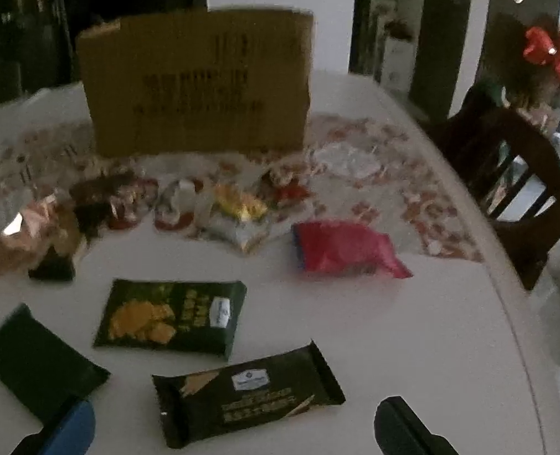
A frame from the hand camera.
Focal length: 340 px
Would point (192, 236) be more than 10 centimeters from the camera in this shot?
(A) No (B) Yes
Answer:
(B) Yes
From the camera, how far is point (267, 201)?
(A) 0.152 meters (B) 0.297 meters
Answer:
(B) 0.297 meters
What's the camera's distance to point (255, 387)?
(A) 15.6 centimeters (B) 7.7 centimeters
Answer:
(A) 15.6 centimeters
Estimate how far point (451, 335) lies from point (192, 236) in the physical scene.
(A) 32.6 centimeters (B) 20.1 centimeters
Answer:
(B) 20.1 centimeters
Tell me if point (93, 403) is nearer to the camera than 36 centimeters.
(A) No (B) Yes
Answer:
(B) Yes
